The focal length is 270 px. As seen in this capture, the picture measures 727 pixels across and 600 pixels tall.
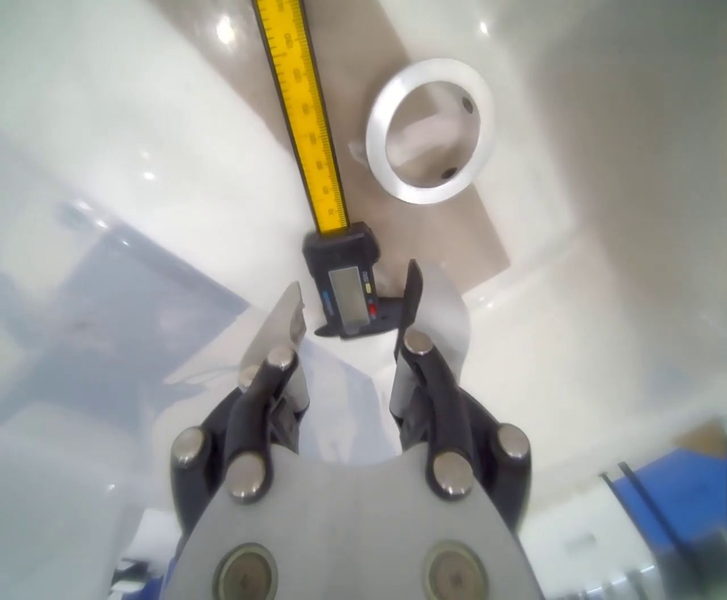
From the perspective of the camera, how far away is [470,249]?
15.1 cm

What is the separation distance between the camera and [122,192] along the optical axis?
11.8 centimetres

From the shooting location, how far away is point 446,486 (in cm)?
5.3

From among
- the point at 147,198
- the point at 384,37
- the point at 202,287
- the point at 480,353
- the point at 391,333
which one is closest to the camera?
the point at 384,37

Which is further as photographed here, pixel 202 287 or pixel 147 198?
pixel 202 287

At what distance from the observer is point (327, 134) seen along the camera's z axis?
0.103m

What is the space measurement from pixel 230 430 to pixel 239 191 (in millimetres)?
98

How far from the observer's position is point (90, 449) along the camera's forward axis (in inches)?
11.36

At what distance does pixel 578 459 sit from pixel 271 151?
0.604 metres

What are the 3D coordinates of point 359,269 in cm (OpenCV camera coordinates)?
(0.3, -0.9, 13.1)

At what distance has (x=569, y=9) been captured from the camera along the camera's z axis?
9.0cm

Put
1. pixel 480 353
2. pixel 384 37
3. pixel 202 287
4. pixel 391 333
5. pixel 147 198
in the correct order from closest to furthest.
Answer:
1. pixel 384 37
2. pixel 147 198
3. pixel 202 287
4. pixel 391 333
5. pixel 480 353

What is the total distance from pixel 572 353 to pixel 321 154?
25.7 centimetres

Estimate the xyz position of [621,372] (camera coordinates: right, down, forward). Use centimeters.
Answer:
(27.0, 8.4, 25.3)

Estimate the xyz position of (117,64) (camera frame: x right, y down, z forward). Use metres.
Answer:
(-0.084, -0.081, 0.091)

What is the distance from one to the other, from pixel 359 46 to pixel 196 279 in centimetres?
13.1

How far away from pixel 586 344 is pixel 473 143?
21.3 centimetres

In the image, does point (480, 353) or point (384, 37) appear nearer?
point (384, 37)

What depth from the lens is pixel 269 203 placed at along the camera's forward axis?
126 mm

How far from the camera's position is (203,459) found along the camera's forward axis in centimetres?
6.5

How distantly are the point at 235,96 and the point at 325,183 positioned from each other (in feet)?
0.150

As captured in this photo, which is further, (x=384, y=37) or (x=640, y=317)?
(x=640, y=317)

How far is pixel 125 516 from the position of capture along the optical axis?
11.37 inches
